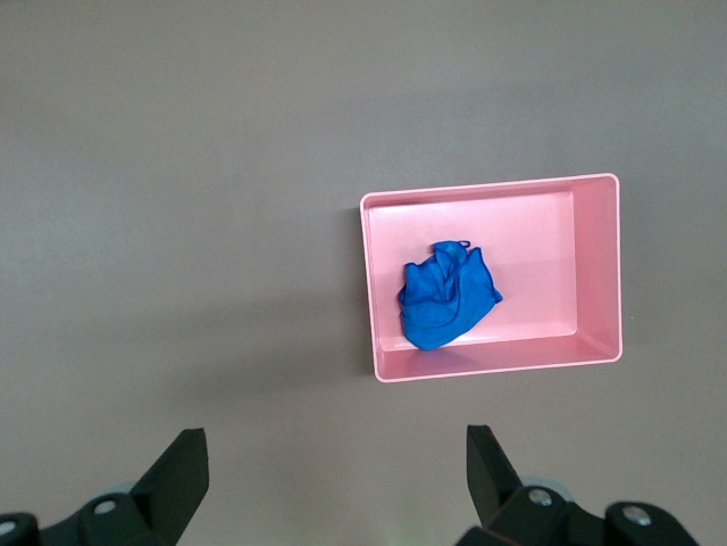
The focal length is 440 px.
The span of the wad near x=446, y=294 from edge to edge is 13.6 cm.
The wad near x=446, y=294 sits 62.6 cm from the camera.
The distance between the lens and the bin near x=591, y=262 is 61.2 cm.
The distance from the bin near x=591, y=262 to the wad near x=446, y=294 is 20.6 cm.
